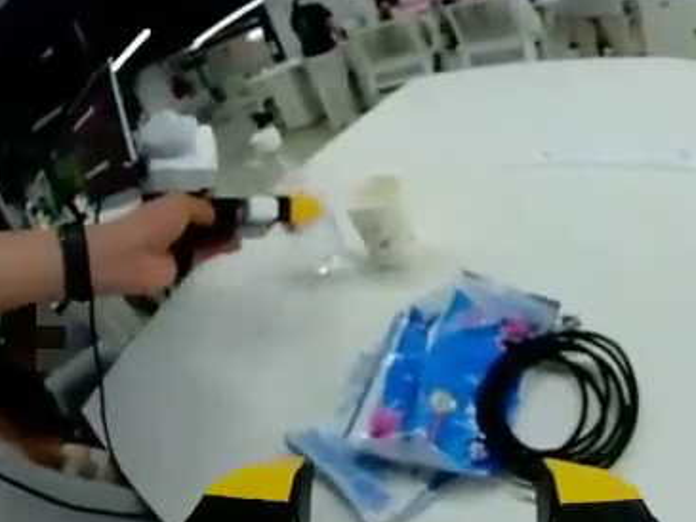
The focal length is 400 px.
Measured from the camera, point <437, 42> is 263.8 cm away.
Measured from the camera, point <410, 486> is 22.9 cm away.
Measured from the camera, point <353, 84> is 339.2 cm away.
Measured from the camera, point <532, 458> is 20.4 cm away.
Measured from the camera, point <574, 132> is 52.1 cm away.
